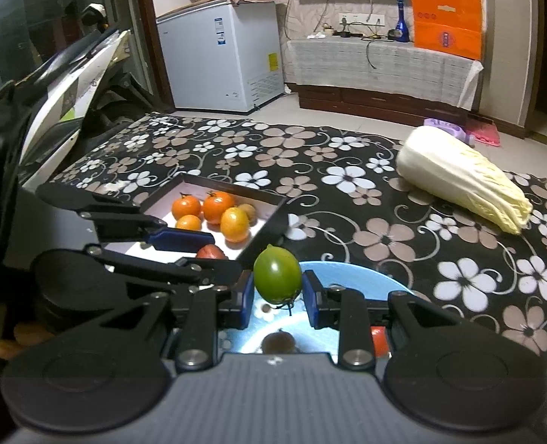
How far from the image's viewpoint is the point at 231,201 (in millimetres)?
332

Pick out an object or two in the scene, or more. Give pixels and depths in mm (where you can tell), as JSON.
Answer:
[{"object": "white freezer", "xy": [221, 72], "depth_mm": 1763}, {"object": "dark round fruit", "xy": [278, 342]}, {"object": "blue plate", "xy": [351, 280]}, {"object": "green tomato", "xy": [278, 278], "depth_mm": 139}, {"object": "scooter", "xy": [64, 89], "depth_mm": 830}]

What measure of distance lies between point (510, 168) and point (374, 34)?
1.274m

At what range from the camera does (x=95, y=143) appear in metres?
1.066

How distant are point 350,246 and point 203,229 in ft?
0.584

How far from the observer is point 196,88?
1973 mm

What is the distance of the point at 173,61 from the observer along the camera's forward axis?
6.254 ft

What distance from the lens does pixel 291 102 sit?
2.036 metres

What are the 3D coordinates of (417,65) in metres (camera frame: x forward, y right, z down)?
(1.252, 0.815, -0.876)

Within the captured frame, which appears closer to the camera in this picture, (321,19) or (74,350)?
(74,350)

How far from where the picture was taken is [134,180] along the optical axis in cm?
47.3

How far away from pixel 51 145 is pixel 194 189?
99.1 centimetres

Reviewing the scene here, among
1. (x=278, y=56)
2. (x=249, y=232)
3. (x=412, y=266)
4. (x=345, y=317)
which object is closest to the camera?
(x=345, y=317)

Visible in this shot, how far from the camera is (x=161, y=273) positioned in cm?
14.2

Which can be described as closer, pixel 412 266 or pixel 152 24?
pixel 412 266

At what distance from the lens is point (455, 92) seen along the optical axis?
4.010ft

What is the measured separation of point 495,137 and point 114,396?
6.475 feet

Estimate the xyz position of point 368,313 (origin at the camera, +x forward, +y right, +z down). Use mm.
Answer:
(81, 29, 29)
